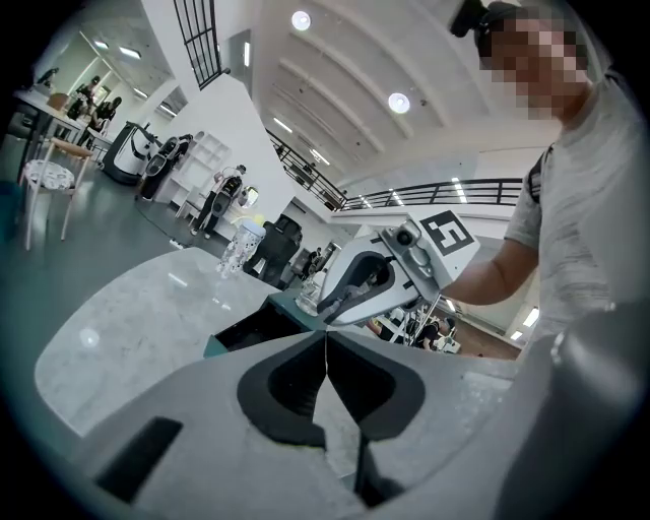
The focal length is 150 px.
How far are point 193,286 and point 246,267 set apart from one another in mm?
1348

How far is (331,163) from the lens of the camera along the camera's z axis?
19.173 ft

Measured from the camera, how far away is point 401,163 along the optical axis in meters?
3.834

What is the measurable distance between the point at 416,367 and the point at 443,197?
11.447 feet

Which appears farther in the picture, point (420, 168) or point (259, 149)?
point (420, 168)

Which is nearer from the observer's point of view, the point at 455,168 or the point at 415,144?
the point at 455,168

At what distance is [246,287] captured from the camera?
486 millimetres

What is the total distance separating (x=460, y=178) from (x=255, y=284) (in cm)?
499.8

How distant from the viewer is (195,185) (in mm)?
2588

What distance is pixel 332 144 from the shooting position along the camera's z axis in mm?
5441

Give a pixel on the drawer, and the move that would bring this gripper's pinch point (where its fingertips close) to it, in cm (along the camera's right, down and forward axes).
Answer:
(249, 326), offset (-15.1, 7.5, 14.5)

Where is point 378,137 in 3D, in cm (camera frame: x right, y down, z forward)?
(185.1, -424.9, 444.3)

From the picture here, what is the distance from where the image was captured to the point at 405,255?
0.158m

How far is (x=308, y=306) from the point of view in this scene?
345 millimetres

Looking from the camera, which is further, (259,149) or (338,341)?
(259,149)

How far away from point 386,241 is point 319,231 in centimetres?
590.2

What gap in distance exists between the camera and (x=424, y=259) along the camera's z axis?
0.487 ft

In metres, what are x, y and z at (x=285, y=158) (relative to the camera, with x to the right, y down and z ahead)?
(-1.390, -3.448, 4.714)
